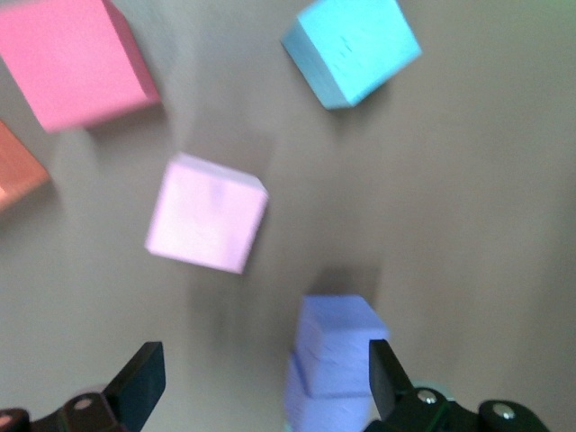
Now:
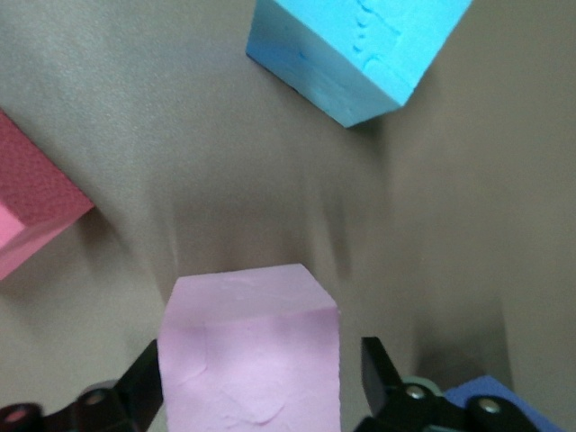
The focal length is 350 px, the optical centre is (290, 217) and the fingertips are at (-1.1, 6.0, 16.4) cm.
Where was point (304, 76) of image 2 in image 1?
[308, 69]
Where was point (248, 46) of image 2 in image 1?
[282, 38]
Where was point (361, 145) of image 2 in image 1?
[330, 122]
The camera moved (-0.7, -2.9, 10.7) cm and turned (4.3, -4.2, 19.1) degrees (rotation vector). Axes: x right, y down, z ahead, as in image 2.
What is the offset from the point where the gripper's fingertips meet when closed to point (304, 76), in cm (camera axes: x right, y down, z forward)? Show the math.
Same point in image 1: (308, 69)
Lens distortion: small, but the shift is too small to rely on once the turn is undone
Depth by eye ~ 14.9 cm
Right of the camera = (x - centre x) * depth / focal length = (304 - 290) * 14.9 / 350 = 0.6 cm
Down from the camera = (y - centre y) * depth / focal length = (76 - 217) * 14.9 / 350 = -6.0 cm
From the fingertips = (right, down, depth) - fingertips = (0.6, -6.0, 14.9) - (-1.1, 6.0, 16.4) = (1.7, -12.0, -1.5) cm
Between the fingers? no
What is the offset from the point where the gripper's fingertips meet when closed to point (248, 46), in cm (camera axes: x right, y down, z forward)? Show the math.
Same point in image 1: (282, 38)
Lens distortion: small
With the camera's turn undone = (282, 38) rotated by (-4.3, 4.2, -19.1) degrees = (255, 78)
Parallax in y = 78 - 46 = 32 px
Pixels from centre = 78 - 217 = -139 px
Depth = (focal length * move down - pixels from centre * move ahead) / parallax = (350 * (-2.9) - (-139) * 10.7) / 32 = (-1015 - (-1487.3)) / 32 = 472.3 / 32 = 14.8 cm
Right of the camera = (x - centre x) * depth / focal length = (248 - 290) * 14.8 / 350 = -1.8 cm
Down from the camera = (y - centre y) * depth / focal length = (46 - 217) * 14.8 / 350 = -7.2 cm
From the fingertips = (right, down, depth) - fingertips = (-1.8, -7.2, 14.8) - (-1.1, 6.0, 16.4) = (-0.7, -13.2, -1.6) cm
Between the fingers? no
